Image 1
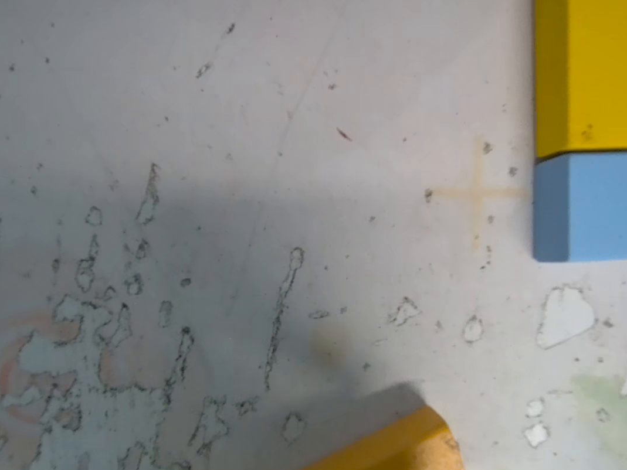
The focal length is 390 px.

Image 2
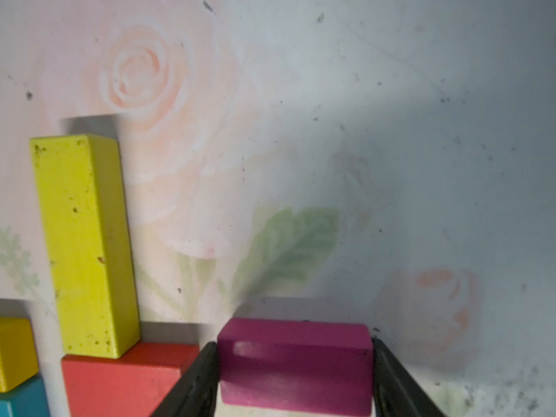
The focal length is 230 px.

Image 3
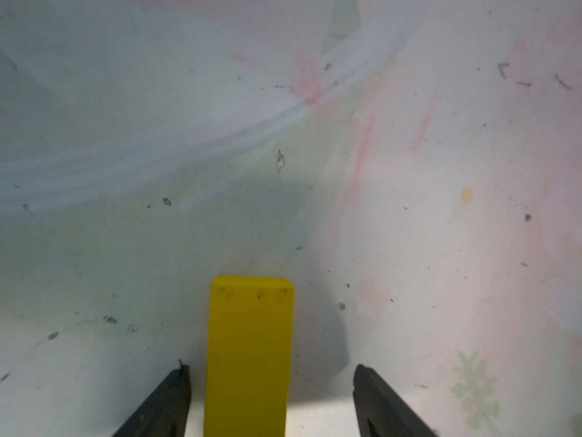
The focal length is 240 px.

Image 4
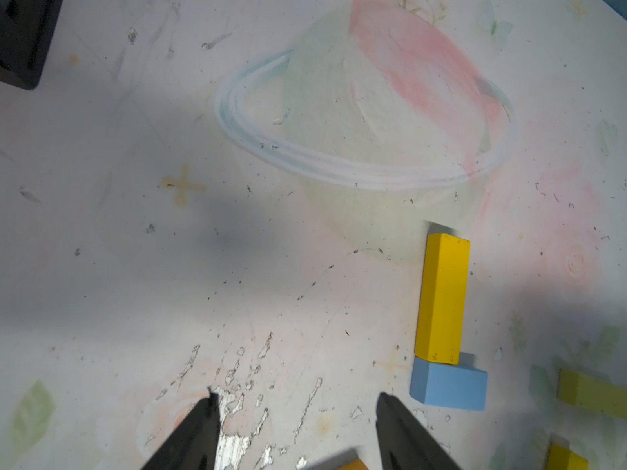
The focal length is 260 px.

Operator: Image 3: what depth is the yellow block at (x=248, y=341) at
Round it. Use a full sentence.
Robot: The distance from the camera to the yellow block at (x=248, y=341) is 8 cm.
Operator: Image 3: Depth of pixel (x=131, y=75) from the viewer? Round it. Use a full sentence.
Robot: Relative to the camera, pixel (x=131, y=75) sits at a depth of 9 cm.
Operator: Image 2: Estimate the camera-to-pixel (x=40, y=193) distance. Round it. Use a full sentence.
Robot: The z-distance from the camera to pixel (x=40, y=193) is 10 cm.
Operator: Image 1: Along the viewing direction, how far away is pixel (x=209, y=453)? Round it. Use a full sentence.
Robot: Relative to the camera, pixel (x=209, y=453) sits at a depth of 11 cm.
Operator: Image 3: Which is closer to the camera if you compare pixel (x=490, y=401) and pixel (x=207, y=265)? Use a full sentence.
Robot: Of pixel (x=490, y=401) and pixel (x=207, y=265), nearest the camera position is pixel (x=207, y=265).
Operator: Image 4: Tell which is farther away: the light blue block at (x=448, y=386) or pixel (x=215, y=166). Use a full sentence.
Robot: Between the light blue block at (x=448, y=386) and pixel (x=215, y=166), the more distant from the lens is the light blue block at (x=448, y=386).
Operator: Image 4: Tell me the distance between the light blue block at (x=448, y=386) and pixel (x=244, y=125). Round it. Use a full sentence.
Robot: In the real scene, the light blue block at (x=448, y=386) and pixel (x=244, y=125) are separated by 22 cm, point to point.
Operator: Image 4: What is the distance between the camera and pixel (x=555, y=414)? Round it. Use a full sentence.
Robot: The distance between the lens and pixel (x=555, y=414) is 26 cm.
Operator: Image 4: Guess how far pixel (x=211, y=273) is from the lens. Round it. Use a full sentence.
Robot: Pixel (x=211, y=273) has a depth from the camera of 16 cm.
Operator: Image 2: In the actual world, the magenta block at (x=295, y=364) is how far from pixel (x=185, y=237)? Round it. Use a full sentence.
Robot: distance from the magenta block at (x=295, y=364) to pixel (x=185, y=237) is roughly 7 cm
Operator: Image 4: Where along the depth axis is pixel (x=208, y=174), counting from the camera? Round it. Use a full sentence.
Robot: From the lens, pixel (x=208, y=174) is about 16 cm away.
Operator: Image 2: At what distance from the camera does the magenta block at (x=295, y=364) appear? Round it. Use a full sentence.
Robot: Seen from the camera, the magenta block at (x=295, y=364) lies at a depth of 9 cm.
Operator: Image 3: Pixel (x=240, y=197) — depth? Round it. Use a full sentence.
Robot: In camera coordinates, pixel (x=240, y=197) has a depth of 9 cm.
